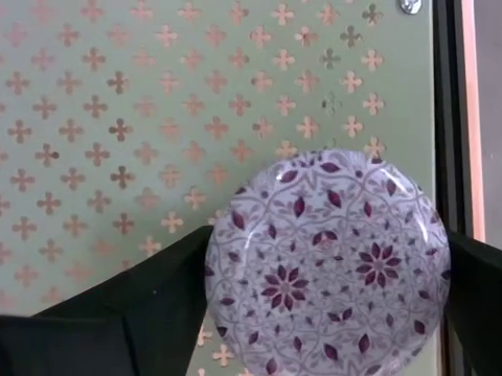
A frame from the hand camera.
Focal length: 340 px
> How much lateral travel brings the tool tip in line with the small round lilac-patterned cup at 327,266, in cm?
With respect to the gripper tips, the lateral displacement of the small round lilac-patterned cup at 327,266 is 0.3 cm left.
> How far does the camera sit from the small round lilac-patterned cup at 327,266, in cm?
Looking through the camera, the small round lilac-patterned cup at 327,266 is about 7.8 cm away.
